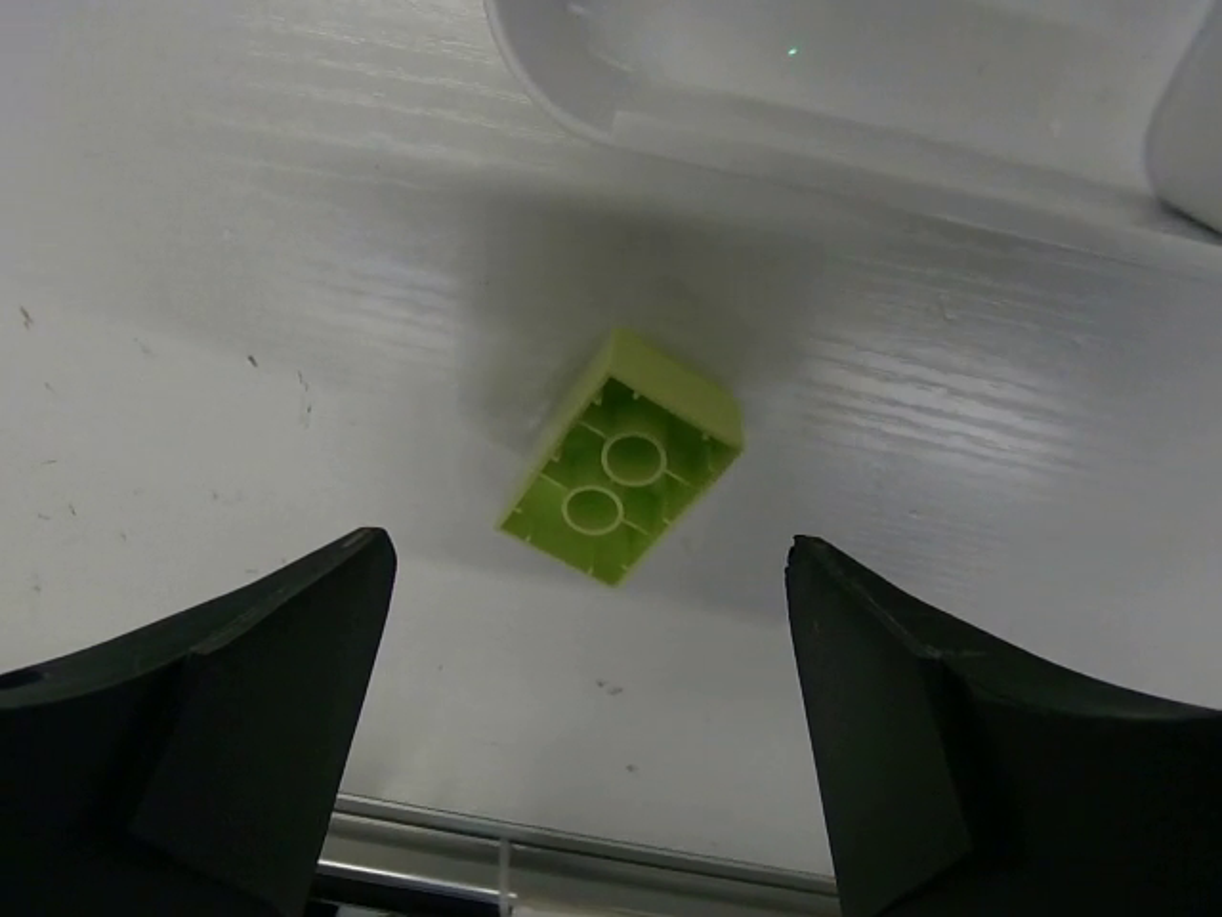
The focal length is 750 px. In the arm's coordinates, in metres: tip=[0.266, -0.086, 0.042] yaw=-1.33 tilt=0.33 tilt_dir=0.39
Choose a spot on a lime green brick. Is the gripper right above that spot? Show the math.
Lime green brick: pixel (646, 430)
Spot straight below the gripper: (585, 513)
Error right in the picture ≈ 0.012 m
Error up in the picture ≈ 0.021 m
Picture right, in the arm's axes = (cos(yaw), sin(yaw)) = (cos(-1.33), sin(-1.33)) = (0.238, -0.971)
Picture up, in the arm's axes = (-sin(yaw), cos(yaw)) = (0.971, 0.238)
Move = error right × picture right + error up × picture up = 0.012 × (0.238, -0.971) + 0.021 × (0.971, 0.238) = (0.023, -0.007) m
New position = tip + move = (0.266, -0.086) + (0.023, -0.007) = (0.289, -0.093) m
Length of the move = √(0.023² + (-0.007)²) = 0.024 m
Lined up (within 0.02 m)? 0.024 ≥ 0.02, so no
